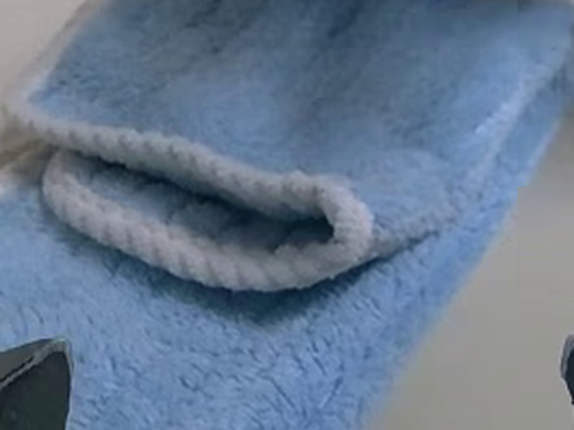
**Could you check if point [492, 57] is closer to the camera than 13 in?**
Yes

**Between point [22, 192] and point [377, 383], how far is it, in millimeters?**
105 mm

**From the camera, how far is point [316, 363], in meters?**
0.170 m

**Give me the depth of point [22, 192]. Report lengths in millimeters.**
218 mm

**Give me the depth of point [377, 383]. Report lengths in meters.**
0.173 m

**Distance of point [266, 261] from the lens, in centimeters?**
18.3 cm

